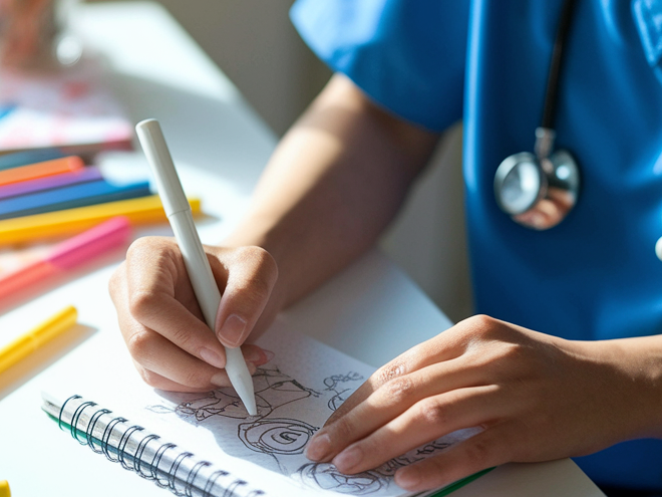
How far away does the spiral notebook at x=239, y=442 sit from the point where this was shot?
The spiral notebook at x=239, y=442 sits about 63.2 centimeters away.
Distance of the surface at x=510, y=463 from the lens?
Looks like 64.0 centimeters.
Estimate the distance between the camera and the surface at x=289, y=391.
67.0 centimeters, roughly.
